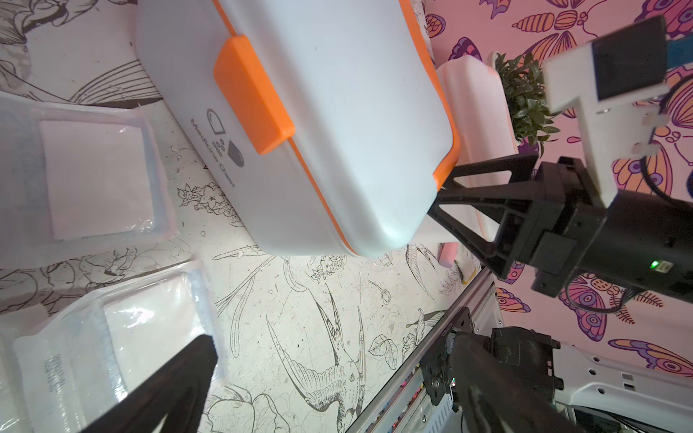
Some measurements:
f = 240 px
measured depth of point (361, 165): 12.5cm.
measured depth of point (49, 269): 14.9cm.
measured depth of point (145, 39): 17.1cm.
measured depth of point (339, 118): 11.9cm.
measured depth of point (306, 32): 11.1cm.
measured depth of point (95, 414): 15.3cm.
